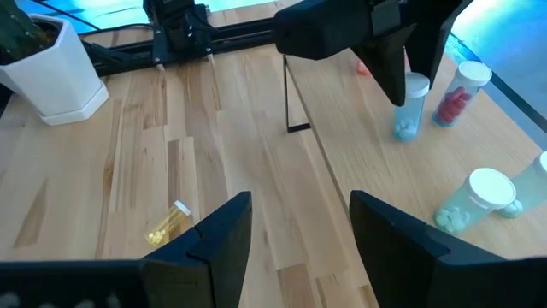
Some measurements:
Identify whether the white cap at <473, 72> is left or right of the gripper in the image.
Right.
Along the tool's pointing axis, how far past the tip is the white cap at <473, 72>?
15.1 cm.
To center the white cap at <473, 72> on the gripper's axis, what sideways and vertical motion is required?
15.7 cm to the right / 3.8 cm up.
